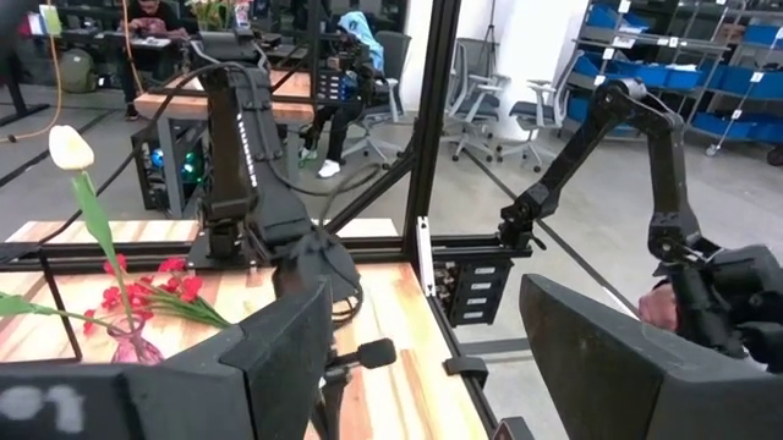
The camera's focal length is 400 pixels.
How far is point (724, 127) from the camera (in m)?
5.031
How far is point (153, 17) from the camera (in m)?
3.546
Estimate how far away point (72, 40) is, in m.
3.272
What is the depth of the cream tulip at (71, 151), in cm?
40.9
